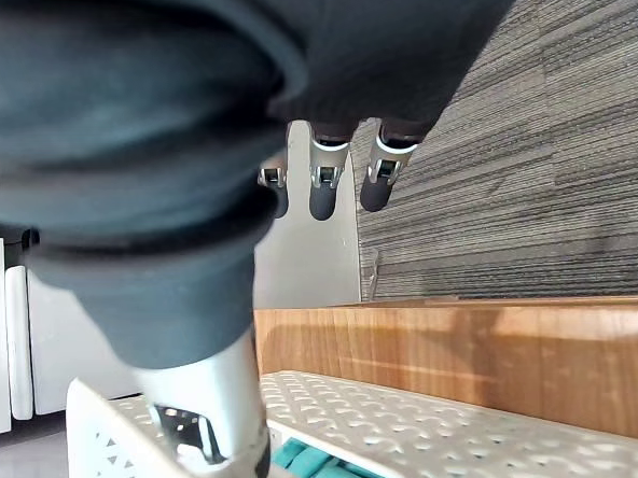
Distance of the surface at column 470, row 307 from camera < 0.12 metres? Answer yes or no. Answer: No
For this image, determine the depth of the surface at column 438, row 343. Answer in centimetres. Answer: 21.4 centimetres.
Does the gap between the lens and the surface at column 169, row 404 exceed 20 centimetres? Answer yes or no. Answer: No
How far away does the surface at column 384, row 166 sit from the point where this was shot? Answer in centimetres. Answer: The depth is 15.1 centimetres.
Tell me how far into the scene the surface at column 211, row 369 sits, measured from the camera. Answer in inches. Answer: I'd say 2.7 inches.
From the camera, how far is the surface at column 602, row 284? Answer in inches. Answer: Close to 17.8 inches.
